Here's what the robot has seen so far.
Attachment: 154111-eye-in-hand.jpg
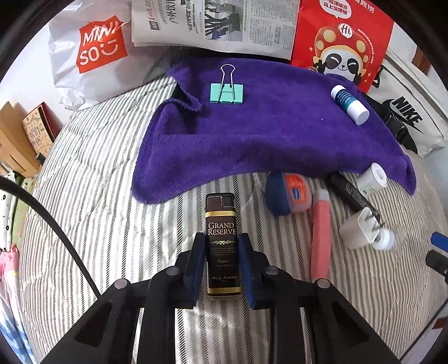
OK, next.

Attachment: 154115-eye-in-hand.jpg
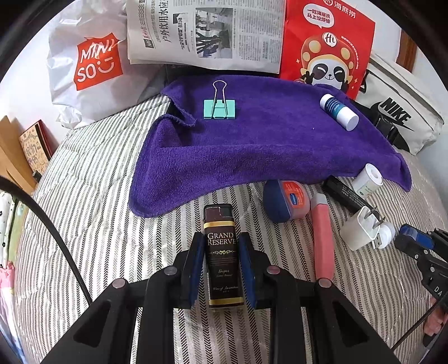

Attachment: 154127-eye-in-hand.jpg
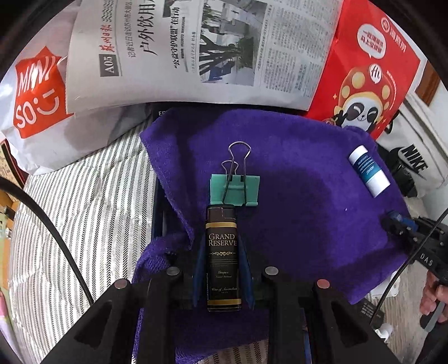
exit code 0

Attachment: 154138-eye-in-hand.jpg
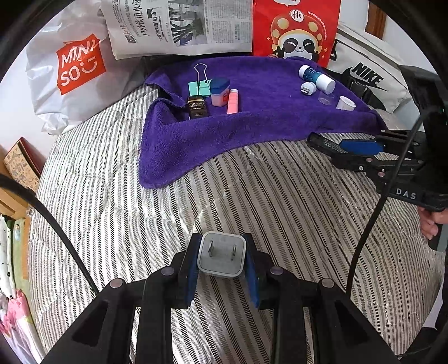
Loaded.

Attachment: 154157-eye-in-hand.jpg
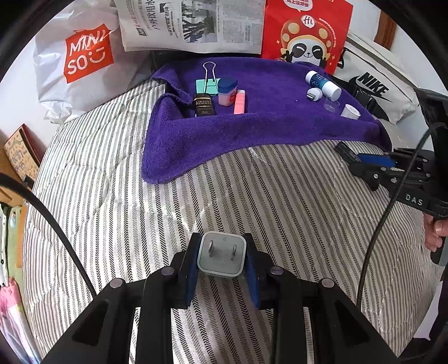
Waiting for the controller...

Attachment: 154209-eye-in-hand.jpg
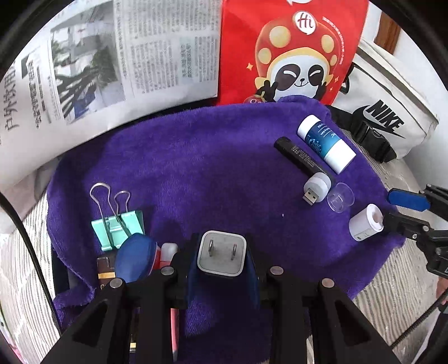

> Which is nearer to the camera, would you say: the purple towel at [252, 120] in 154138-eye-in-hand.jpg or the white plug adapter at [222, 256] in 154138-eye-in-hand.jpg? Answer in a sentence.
The white plug adapter sits closer.
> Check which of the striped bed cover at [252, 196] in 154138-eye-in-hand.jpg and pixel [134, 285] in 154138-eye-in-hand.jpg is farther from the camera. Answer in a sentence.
The striped bed cover at [252, 196] in 154138-eye-in-hand.jpg is the more distant one.
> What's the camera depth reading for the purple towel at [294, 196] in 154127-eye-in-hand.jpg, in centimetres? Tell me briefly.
Somewhere near 16.4 centimeters.
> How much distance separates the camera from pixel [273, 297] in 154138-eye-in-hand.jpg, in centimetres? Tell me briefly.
6.6 centimeters or so.
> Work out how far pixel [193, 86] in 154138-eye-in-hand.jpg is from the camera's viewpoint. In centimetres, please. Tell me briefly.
21.0 centimeters or so.
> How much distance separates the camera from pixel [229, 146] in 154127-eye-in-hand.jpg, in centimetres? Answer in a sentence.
The camera is 18.3 centimeters from pixel [229, 146] in 154127-eye-in-hand.jpg.
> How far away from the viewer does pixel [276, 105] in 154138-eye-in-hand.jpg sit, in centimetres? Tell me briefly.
21.0 centimeters.
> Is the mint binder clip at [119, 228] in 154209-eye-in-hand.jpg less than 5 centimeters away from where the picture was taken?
No.
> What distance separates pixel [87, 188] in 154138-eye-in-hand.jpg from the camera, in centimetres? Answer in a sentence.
I'd estimate 15.5 centimeters.
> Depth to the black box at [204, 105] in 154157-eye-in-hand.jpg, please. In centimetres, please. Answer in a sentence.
The camera is 18.9 centimeters from the black box at [204, 105] in 154157-eye-in-hand.jpg.
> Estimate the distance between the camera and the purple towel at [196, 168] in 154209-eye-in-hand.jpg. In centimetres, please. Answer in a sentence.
The camera is 16.3 centimeters from the purple towel at [196, 168] in 154209-eye-in-hand.jpg.
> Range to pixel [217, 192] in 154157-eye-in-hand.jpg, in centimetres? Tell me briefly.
Maybe 14.8 centimeters.
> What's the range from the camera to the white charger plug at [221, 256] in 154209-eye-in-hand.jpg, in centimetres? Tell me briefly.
9.9 centimeters.
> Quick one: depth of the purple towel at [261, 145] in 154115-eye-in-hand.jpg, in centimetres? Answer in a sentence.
The camera is 13.1 centimeters from the purple towel at [261, 145] in 154115-eye-in-hand.jpg.
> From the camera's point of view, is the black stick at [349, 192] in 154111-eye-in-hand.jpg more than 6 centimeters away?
Yes.
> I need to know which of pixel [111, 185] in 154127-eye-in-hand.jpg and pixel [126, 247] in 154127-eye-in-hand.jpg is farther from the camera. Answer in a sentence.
That's pixel [111, 185] in 154127-eye-in-hand.jpg.
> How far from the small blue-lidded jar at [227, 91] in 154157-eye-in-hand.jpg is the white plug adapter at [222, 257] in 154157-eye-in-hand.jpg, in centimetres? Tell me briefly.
About 18.3 centimeters, straight-line.
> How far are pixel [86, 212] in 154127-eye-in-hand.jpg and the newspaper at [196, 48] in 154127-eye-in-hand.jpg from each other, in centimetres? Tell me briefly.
Around 19.0 centimeters, point to point.
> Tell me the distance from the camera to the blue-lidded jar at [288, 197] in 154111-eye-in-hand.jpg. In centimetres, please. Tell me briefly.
Roughly 12.3 centimeters.
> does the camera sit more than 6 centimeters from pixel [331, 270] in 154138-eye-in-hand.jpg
Yes.
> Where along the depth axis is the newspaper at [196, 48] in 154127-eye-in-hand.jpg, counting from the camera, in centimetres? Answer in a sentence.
The newspaper at [196, 48] in 154127-eye-in-hand.jpg sits about 11.4 centimeters away.
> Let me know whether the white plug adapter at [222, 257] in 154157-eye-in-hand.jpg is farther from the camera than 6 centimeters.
Yes.
